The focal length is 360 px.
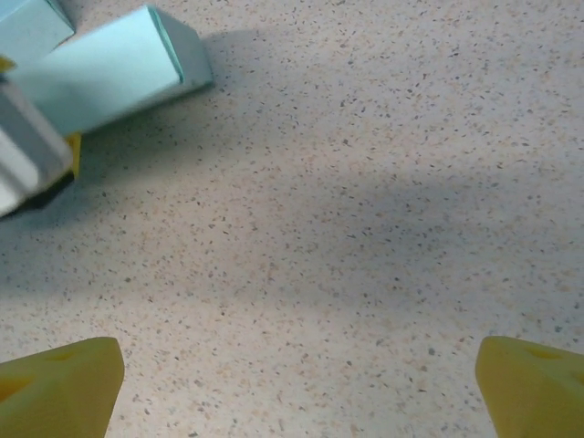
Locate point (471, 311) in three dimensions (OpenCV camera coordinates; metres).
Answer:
(0.101, 0.051, 0.202)

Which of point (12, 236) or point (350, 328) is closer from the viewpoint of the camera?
point (350, 328)

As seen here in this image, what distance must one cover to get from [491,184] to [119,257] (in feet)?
0.842

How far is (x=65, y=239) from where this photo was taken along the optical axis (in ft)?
0.894

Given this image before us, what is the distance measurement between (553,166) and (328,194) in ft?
0.455

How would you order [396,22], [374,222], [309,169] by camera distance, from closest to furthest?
[374,222] → [309,169] → [396,22]

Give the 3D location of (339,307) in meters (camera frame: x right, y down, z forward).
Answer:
(0.028, 0.051, 0.218)

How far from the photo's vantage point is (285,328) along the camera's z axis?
220 millimetres

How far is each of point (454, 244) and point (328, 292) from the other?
8.2cm

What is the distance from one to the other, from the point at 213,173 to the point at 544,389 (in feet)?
0.763

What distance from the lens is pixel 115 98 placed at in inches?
7.73

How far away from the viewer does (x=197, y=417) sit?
21.4 cm

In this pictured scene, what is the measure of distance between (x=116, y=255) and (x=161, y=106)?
12.6 centimetres

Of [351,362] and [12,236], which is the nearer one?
[351,362]

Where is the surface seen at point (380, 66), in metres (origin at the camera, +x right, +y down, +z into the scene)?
(0.064, -0.116, 0.263)

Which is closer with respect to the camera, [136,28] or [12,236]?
[136,28]

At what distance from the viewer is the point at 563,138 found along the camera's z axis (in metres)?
0.221

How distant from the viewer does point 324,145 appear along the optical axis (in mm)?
252

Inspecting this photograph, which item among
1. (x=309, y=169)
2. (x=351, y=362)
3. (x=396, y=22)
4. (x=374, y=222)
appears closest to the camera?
(x=351, y=362)

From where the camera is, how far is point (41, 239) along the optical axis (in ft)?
0.909

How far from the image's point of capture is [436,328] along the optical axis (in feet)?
0.666

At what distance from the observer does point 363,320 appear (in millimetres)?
212

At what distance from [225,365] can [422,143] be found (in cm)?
19.1
